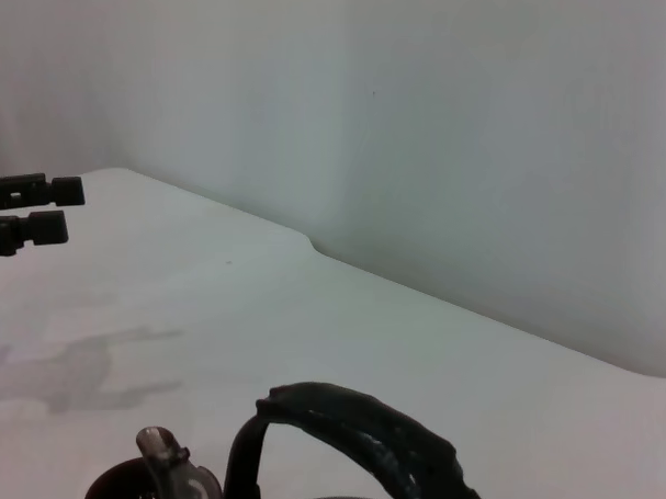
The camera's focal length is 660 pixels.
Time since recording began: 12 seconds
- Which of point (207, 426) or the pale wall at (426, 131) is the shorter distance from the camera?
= point (207, 426)
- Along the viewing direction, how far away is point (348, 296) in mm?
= 576
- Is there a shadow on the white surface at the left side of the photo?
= Yes, a faint grey shadow falls on the white surface at the left.
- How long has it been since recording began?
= 12 seconds
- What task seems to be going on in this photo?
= No clear task can be made out, as the view shows mostly a bare white surface and wall with some dark parts at the edges.
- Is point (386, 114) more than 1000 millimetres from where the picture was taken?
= nope
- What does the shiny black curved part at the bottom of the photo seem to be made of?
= Black plastic or rubber, by its look
